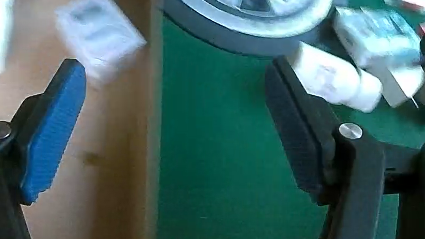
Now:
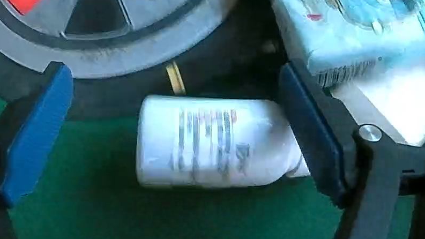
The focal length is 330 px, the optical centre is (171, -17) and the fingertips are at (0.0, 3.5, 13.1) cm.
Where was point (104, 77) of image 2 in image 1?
[263, 37]
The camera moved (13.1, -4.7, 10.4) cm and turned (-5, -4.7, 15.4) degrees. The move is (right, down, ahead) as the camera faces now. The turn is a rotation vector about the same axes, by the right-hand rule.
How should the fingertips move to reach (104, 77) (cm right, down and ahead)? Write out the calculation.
Match in image 1: (263, 37)
Lens distortion: small
Without the rotation = (263, 37) rotated by (5, 4.7, -15.4) degrees = (299, -21)
Disparity in x = 299 - 104 = 195 px
Pixels from centre = 299 - 171 = 128 px
Depth = (focal length * move right - pixels from centre * move ahead) / disparity = (330 * 13.1 - 128 * 10.4) / 195 = (4323 - 1331.2) / 195 = 2991.8 / 195 = 15.3 cm
Right of the camera: about -3.2 cm
Down from the camera: about 4.6 cm
From the fingertips = (right, down, depth) - fingertips = (-3.2, 4.6, 15.3) - (0.0, 3.5, 13.1) = (-3.2, 1.1, 2.2) cm
Between the fingers? no
